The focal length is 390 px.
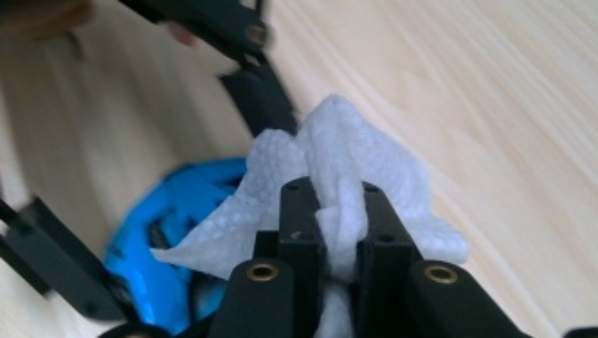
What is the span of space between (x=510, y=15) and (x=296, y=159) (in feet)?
0.610

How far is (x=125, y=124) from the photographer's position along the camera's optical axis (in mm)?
153

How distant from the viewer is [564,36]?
0.217 metres

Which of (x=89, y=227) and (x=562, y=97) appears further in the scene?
(x=562, y=97)

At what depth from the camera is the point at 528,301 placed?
0.140 m

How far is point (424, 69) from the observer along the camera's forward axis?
0.190m

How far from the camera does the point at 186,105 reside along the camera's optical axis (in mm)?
162

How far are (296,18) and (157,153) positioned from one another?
98 mm

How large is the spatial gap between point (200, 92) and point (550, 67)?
0.174 metres

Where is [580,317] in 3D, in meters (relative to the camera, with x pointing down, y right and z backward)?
(0.053, 0.101, -0.140)

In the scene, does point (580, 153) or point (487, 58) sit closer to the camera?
point (580, 153)

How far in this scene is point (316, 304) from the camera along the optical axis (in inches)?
2.89

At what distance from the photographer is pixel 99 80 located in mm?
162

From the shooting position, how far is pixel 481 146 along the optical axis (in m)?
0.172

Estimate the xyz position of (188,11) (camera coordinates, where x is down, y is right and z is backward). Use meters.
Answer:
(-0.043, -0.030, -0.107)

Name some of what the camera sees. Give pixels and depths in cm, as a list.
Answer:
- crumpled white wipe [341,166]: 8.7 cm
